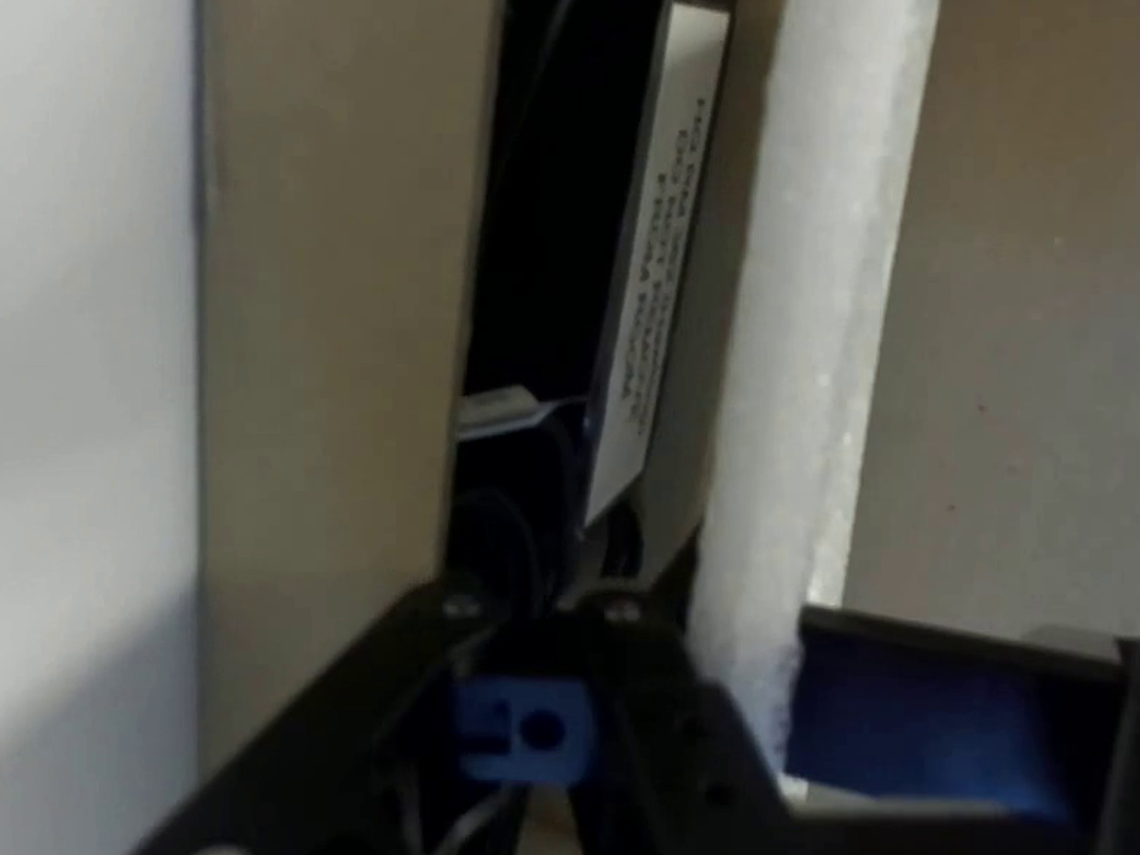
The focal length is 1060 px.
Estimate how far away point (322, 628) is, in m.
0.158
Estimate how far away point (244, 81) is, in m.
0.131
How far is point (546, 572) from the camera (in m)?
0.209
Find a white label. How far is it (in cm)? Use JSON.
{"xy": [694, 23], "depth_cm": 19.2}
